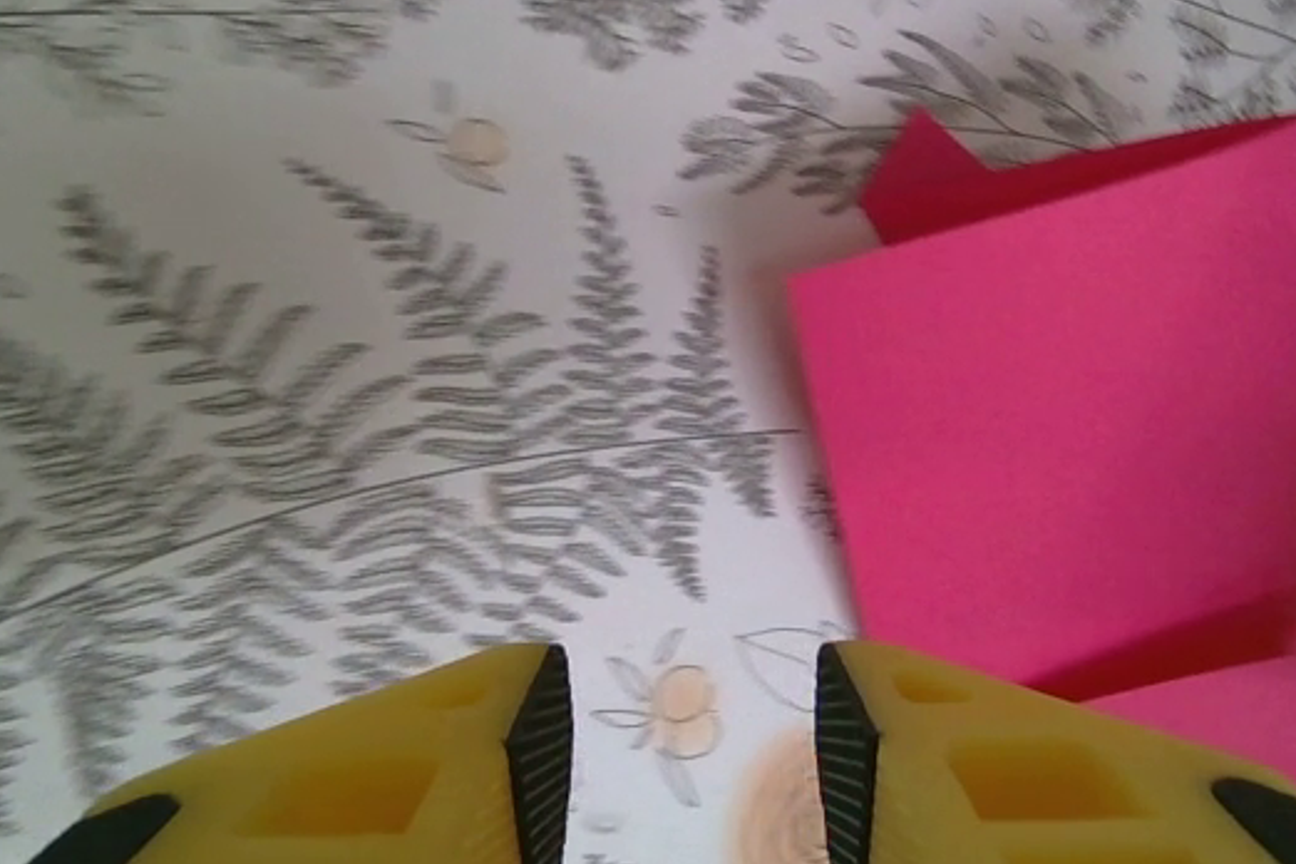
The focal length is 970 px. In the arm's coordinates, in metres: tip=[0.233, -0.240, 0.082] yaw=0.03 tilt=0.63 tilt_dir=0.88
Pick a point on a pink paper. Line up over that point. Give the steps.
Pink paper: at (1061, 383)
Spot straight below the gripper: (506, 546)
Offset right in the picture ≈ 0.087 m
Offset up in the picture ≈ 0.024 m
Picture right, in the arm's axes = (cos(yaw), sin(yaw)) = (cos(0.03), sin(0.03)) = (1.000, 0.030)
Picture up, in the arm's axes = (-sin(yaw), cos(yaw)) = (-0.030, 1.000)
Move = offset right × picture right + offset up × picture up = 0.087 × (1.000, 0.030) + 0.024 × (-0.030, 1.000) = (0.086, 0.027) m
Goal = tip + move = (0.233, -0.240) + (0.086, 0.027) = (0.319, -0.213) m
Distance to move = √(0.086² + 0.027²) = 0.090 m
Lined up before moving (within 0.02 m)? 0.090 ≥ 0.02, so no
